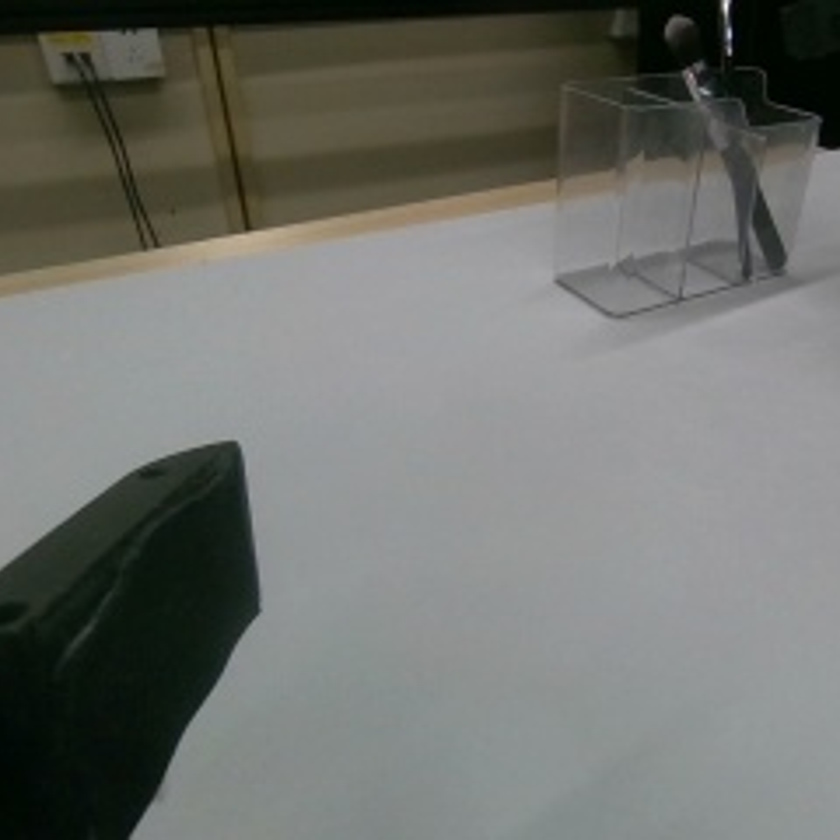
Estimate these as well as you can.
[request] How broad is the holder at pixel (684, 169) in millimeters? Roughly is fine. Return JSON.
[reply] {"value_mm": 131}
